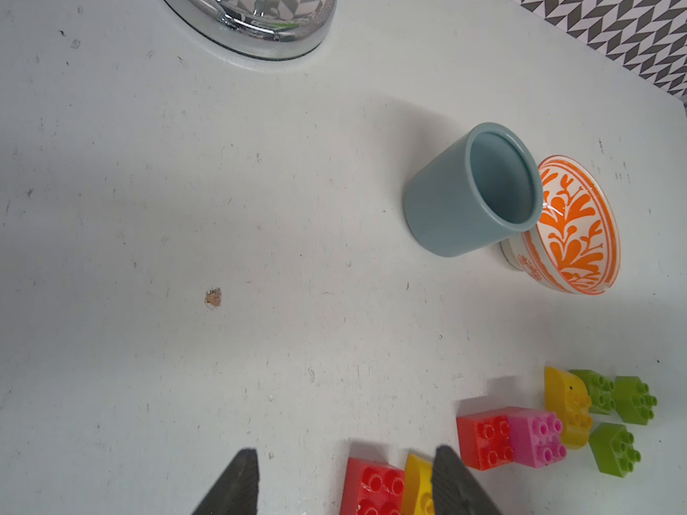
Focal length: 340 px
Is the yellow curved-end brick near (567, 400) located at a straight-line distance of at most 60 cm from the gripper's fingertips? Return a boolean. True
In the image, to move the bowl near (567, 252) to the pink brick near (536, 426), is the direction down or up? down
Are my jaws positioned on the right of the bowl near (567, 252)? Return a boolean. False
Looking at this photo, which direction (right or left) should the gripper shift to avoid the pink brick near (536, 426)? left
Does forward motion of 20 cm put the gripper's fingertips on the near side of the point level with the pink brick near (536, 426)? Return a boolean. False
